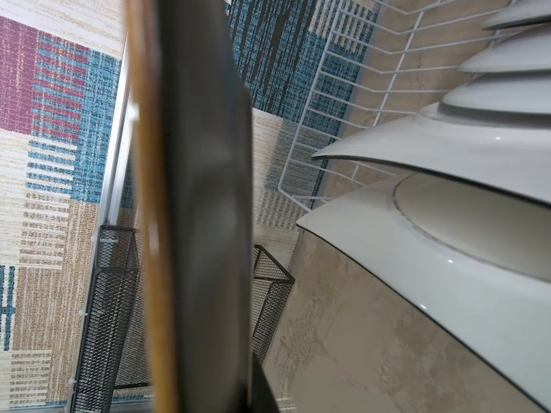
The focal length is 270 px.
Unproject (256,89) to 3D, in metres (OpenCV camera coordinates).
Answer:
(-0.039, -0.194, 0.485)

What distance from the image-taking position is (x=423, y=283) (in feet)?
0.465

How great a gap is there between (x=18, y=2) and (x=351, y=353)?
0.646 meters

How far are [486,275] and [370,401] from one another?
1.113 ft

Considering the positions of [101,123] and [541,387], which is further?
[101,123]

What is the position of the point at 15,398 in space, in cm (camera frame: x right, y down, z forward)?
(-49.1, 34.3, 42.0)

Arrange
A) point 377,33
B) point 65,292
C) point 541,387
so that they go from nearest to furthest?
point 541,387
point 65,292
point 377,33

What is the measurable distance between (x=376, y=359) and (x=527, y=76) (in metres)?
0.347

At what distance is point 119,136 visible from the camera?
35.7 cm

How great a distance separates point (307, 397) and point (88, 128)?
1.835ft

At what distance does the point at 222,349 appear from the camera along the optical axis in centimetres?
6.1

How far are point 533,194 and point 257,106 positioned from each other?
1.429 ft

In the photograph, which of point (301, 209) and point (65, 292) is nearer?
point (65, 292)

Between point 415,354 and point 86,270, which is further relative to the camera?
point 86,270

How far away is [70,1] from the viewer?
0.322 metres

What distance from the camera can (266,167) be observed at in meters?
0.534

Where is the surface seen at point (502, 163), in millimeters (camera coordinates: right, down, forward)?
(87, -16, 127)

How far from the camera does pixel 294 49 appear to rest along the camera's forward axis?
1.629ft

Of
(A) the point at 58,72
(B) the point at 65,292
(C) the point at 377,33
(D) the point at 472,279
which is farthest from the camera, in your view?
(C) the point at 377,33

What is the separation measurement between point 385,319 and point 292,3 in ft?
1.590

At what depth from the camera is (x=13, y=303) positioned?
37.6cm

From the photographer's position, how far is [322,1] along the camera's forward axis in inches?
19.47

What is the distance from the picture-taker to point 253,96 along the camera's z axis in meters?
0.486
